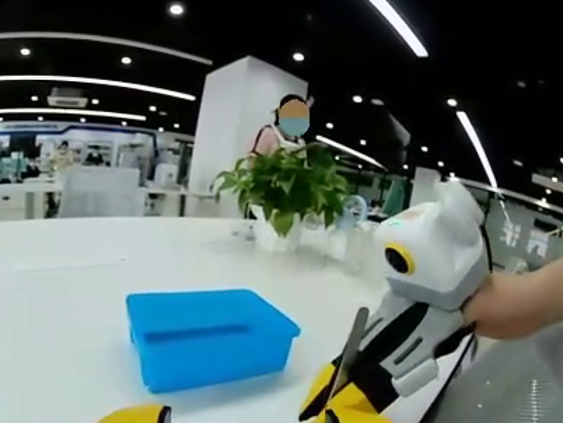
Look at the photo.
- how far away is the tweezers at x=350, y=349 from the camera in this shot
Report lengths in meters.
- 0.180 meters
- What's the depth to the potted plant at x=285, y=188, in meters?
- 0.732 meters
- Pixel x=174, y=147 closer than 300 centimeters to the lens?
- No
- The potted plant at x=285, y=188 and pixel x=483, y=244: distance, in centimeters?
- 57.8 centimeters
